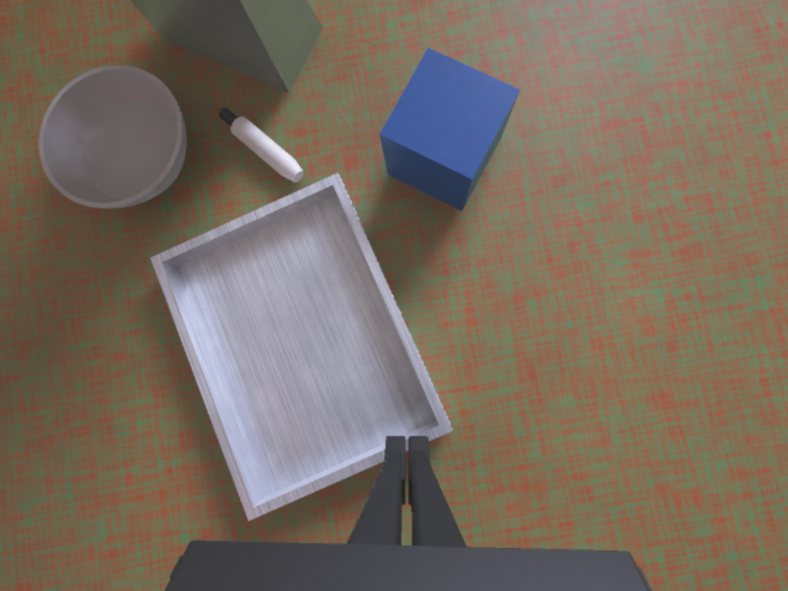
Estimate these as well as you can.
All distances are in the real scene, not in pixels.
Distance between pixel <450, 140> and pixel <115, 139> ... 16.2 cm
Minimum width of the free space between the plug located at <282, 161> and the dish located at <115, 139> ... 1.6 cm
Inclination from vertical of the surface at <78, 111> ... 26°
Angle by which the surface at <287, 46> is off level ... 90°
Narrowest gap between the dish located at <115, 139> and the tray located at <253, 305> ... 2.5 cm
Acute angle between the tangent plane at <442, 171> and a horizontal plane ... 89°
